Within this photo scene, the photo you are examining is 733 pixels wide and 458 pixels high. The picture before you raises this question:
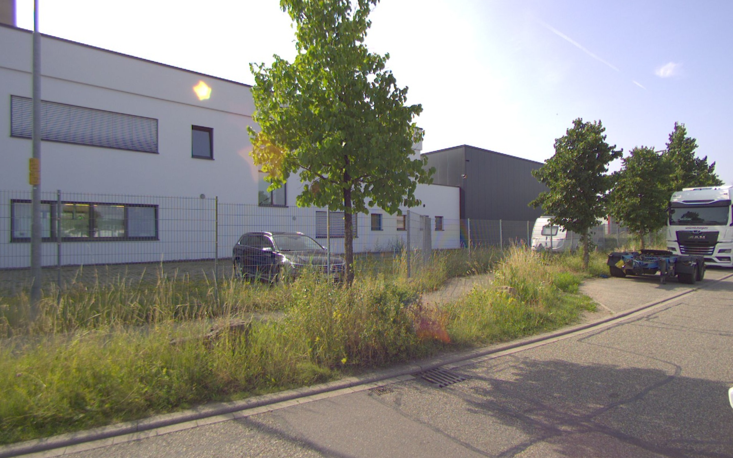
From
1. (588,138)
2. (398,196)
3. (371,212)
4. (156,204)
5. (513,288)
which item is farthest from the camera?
(156,204)

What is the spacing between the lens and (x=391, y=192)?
205 inches

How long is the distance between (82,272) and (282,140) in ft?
39.4

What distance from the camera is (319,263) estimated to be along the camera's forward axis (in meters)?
9.25

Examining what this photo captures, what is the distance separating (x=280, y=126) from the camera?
16.2ft

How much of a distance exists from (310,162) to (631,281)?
40.7 feet

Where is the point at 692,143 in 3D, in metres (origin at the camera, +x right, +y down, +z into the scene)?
(20.04, -5.04, 25.07)

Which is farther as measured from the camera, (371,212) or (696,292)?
(696,292)

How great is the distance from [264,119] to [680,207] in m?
22.2

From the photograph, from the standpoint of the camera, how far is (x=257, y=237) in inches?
326

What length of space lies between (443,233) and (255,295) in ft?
84.9

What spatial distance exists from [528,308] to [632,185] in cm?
1718

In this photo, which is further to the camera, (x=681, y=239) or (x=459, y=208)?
(x=459, y=208)

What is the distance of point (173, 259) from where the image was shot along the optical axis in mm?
17831

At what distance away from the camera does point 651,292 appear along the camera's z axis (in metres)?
11.0

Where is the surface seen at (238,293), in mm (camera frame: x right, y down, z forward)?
(-2824, 1373, 8800)

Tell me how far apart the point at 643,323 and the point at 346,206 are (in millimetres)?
5797

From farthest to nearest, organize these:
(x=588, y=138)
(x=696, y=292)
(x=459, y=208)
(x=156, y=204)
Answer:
(x=459, y=208) → (x=156, y=204) → (x=588, y=138) → (x=696, y=292)

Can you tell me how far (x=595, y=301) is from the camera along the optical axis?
939cm

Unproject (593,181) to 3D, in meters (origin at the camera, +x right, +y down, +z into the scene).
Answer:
(8.46, -1.69, 15.10)

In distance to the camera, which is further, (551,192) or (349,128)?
(551,192)

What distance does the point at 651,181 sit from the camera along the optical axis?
21.1 metres

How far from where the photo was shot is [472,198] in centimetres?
3442
